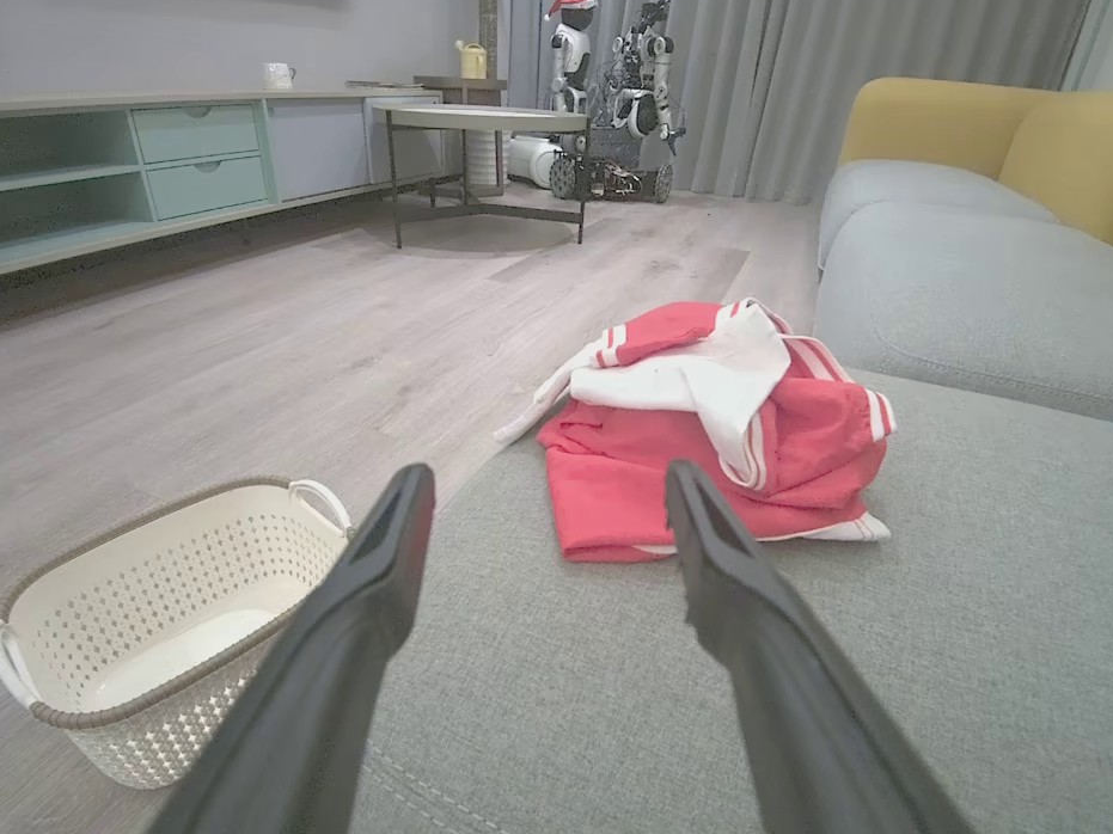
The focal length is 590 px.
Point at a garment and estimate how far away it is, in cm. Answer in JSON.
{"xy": [696, 384], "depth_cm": 29.1}
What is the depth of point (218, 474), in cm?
94.3
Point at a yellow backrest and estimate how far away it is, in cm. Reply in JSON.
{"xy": [1095, 139], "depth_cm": 150.9}
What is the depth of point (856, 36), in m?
3.012
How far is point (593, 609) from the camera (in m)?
0.272
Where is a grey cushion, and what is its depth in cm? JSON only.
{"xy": [983, 304], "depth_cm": 70.6}
